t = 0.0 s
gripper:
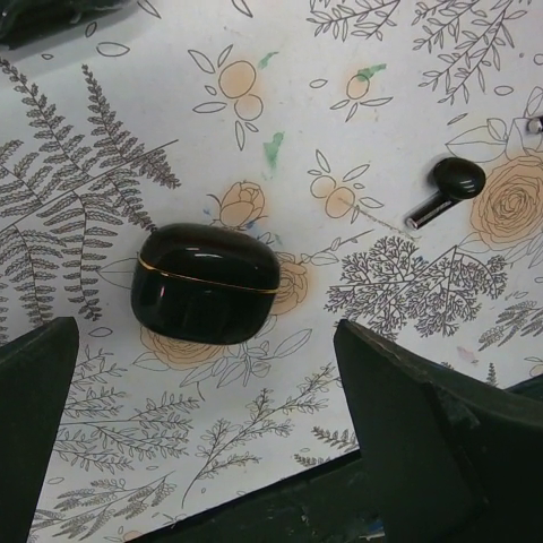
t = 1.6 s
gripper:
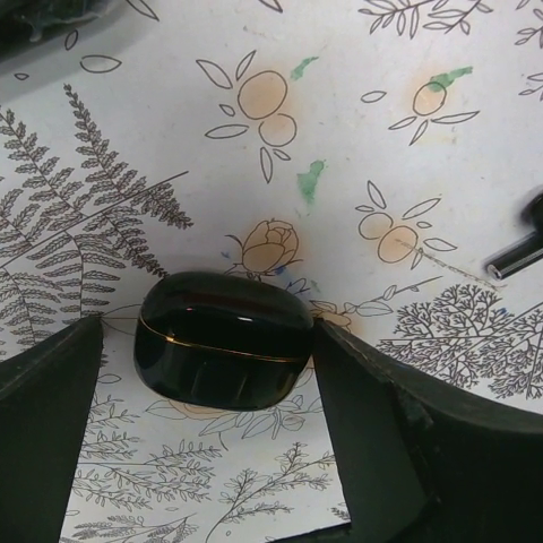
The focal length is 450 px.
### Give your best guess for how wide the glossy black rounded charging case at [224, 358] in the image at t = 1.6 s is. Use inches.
That'd be about 2.0 in.

